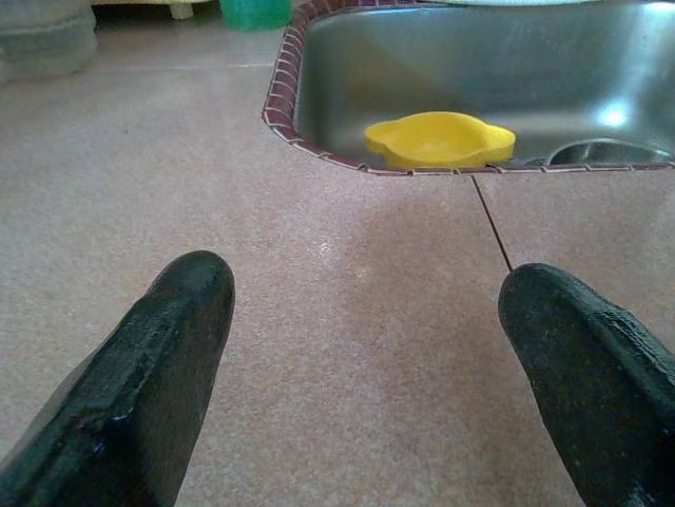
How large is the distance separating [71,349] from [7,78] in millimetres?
260

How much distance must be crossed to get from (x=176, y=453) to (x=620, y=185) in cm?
19.7

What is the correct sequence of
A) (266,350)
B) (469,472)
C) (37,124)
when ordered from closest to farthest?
(469,472) → (266,350) → (37,124)

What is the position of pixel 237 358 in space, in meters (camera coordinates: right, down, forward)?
(-0.031, 0.031, 0.124)

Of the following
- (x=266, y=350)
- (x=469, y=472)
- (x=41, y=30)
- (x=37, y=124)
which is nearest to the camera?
(x=469, y=472)

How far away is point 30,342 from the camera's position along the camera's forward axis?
0.426ft

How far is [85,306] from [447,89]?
44.3 centimetres

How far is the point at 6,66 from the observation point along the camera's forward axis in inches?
11.08

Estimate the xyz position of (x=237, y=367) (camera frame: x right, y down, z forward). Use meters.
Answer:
(-0.030, 0.033, 0.122)

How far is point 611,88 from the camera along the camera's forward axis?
1.539 ft

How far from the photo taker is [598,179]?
0.186 m

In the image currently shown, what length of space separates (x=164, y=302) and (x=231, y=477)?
0.053m

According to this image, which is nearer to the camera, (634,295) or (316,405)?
(316,405)

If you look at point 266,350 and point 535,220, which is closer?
point 266,350

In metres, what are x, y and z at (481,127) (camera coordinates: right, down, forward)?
(0.138, -0.123, 0.417)

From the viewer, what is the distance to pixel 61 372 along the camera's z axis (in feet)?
0.401

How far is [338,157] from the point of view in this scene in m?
0.203

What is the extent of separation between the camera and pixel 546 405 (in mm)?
82

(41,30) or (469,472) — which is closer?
(469,472)

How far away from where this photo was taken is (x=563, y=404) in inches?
3.02

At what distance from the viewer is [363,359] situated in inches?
4.87

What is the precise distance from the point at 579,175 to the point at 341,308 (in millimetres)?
130

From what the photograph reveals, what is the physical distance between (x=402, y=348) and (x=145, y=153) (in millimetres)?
163
